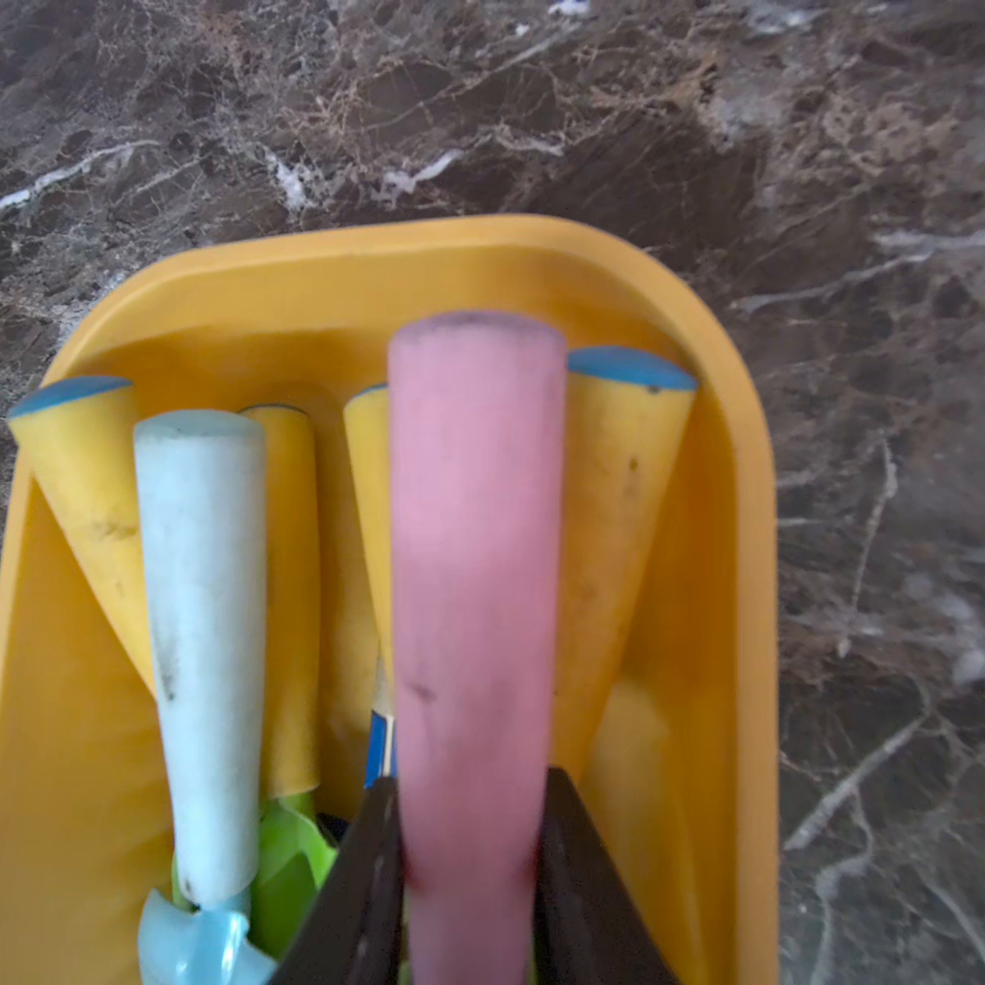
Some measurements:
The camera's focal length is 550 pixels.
In gripper coordinates, the offset from the fingertips to the storage box near <753, 511> is 2 inches to the right, 2 inches up and 1 inch forward.
The planar move that aligns the end effector with the pink shovel near <478, 555> is 0 inches to the right and 2 inches up.
